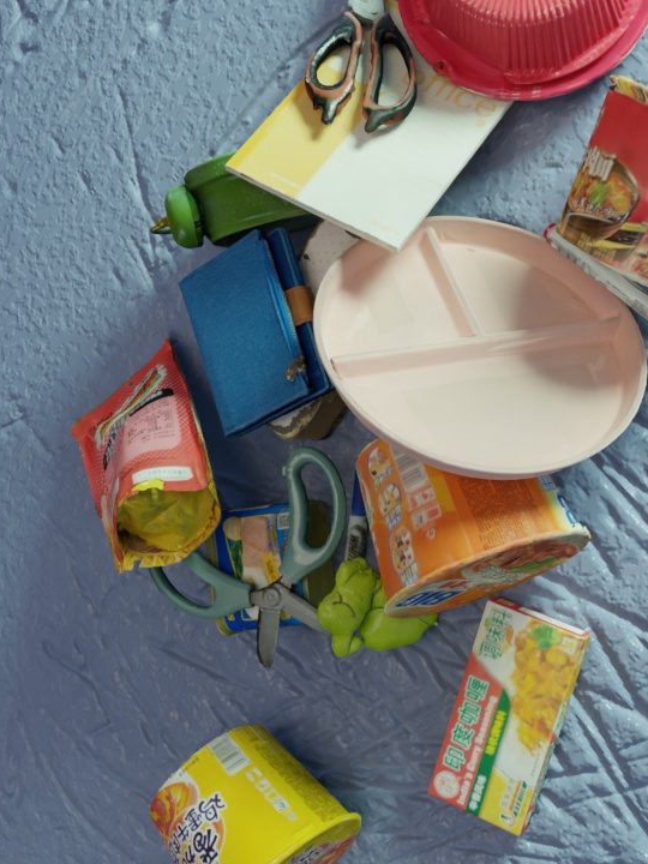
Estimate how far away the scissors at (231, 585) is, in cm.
84.0
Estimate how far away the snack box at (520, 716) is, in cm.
81.2
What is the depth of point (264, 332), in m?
0.803
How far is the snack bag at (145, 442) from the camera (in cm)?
87.4
